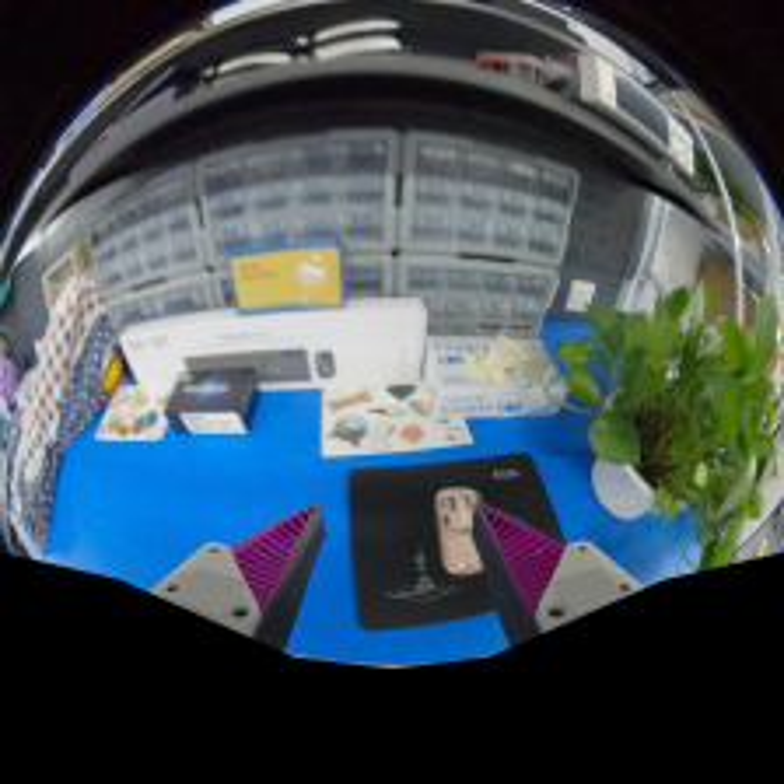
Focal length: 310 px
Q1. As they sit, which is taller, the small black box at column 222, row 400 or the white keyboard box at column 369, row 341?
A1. The white keyboard box

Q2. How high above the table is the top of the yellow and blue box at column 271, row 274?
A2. 9.2 inches

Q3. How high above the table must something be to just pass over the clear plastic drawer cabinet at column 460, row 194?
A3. 14.6 inches

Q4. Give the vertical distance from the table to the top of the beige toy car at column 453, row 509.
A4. 0.9 inches

